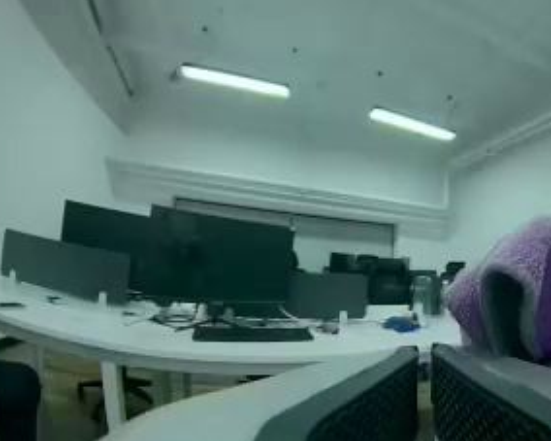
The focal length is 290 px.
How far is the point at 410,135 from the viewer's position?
435.9 centimetres

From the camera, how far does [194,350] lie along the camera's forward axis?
984 mm

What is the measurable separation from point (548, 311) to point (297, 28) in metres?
3.61

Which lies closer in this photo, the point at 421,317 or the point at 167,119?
the point at 421,317

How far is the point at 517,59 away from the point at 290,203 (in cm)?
362.4

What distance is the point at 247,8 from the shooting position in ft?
9.60

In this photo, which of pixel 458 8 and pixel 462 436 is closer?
pixel 462 436

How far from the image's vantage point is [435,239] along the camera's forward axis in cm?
436.0

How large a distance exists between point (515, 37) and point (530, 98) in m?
1.17

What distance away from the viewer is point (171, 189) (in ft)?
15.33

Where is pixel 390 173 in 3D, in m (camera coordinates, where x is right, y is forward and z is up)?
(1.780, 4.424, 0.752)

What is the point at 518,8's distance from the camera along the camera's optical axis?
1646 mm

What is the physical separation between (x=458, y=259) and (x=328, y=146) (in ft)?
8.94

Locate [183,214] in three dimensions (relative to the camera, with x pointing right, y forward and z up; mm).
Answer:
(-376, 1299, 21)

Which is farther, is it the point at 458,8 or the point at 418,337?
the point at 458,8

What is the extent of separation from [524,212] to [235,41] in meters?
4.21

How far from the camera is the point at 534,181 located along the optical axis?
2.59m

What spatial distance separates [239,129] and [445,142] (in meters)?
3.35

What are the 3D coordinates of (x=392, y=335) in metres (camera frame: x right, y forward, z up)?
(0.466, 1.170, -0.510)

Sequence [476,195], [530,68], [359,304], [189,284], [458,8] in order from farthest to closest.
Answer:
1. [476,195]
2. [530,68]
3. [458,8]
4. [359,304]
5. [189,284]

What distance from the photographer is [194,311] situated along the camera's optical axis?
1.59 meters

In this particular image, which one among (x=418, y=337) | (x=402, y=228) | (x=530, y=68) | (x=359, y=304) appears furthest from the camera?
(x=402, y=228)

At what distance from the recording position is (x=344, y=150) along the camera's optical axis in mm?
4515
